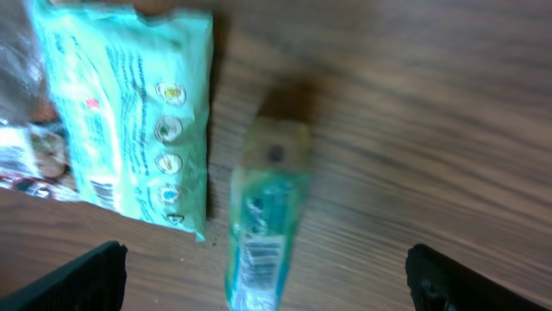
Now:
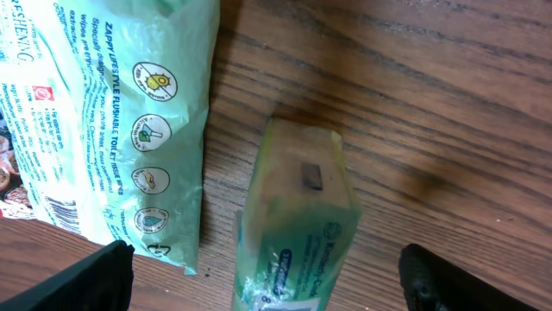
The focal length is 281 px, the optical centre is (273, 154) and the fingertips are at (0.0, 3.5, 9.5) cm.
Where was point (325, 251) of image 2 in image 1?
[284, 200]
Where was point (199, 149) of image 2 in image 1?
[203, 140]
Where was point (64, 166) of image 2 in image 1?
[105, 156]
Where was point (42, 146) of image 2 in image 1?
[91, 142]
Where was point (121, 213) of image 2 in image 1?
[147, 190]
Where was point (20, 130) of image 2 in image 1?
[77, 131]
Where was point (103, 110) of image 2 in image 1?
[136, 114]
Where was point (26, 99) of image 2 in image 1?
[81, 109]
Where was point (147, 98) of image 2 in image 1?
[165, 105]
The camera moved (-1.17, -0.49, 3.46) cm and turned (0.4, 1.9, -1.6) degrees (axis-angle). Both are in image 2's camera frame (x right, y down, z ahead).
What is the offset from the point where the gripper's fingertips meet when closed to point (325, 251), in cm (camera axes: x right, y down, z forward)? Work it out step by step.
Same point in image 1: (284, 200)
Lens distortion: small
Without the rotation = (284, 200) rotated by (-0.4, -1.9, 1.6) degrees = (273, 202)
Disparity in x = 273 - 325 = -52 px
Pixels from centre = 273 - 273 = 0 px
Depth = (focal length · move right - pixels from centre · move ahead) / disparity = (281 · (-1.17) - 0 · 3.46) / (-52) = (-328.77 - 0) / (-52) = -328.77 / (-52) = 6.3 cm
Right of the camera = (x - centre x) · depth / focal length = (325 - 273) · 6.3 / 281 = 1.2 cm
Down from the camera = (y - centre y) · depth / focal length = (251 - 154) · 6.3 / 281 = 2.2 cm
Offset = (right, down, depth) - fingertips = (1.2, 2.2, 6.3) - (0.0, 3.5, 9.5) = (1.2, -1.3, -3.2) cm
Is that point where the fingertips would close? no
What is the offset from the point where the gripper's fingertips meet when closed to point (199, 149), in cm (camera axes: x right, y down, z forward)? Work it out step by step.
Same point in image 1: (203, 140)
Lens distortion: small
Without the rotation = (203, 140) rotated by (-0.4, -1.9, 1.6) degrees = (193, 140)
Disparity in y = 140 - 149 = -9 px, too small to triangulate
Depth ≈ 10.8 cm
Right of the camera = (x - centre x) · depth / focal length = (199 - 273) · 10.8 / 281 = -2.8 cm
Down from the camera = (y - centre y) · depth / focal length = (149 - 154) · 10.8 / 281 = -0.2 cm
Offset = (right, down, depth) - fingertips = (-2.8, -0.2, 10.8) - (0.0, 3.5, 9.5) = (-2.8, -3.7, 1.3) cm
Is that point where the fingertips would close? no
